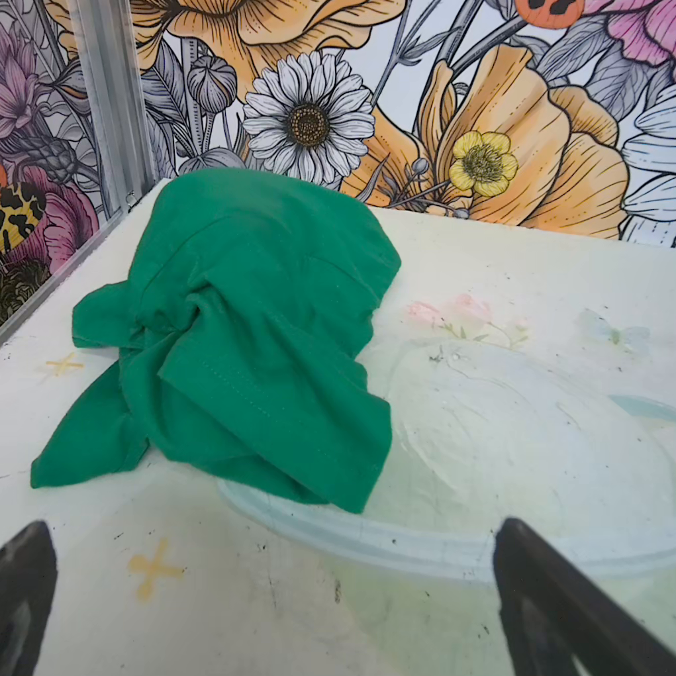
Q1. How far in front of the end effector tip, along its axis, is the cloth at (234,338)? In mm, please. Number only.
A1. 114

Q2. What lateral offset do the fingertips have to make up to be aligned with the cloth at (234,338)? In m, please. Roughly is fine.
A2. 0.02 left

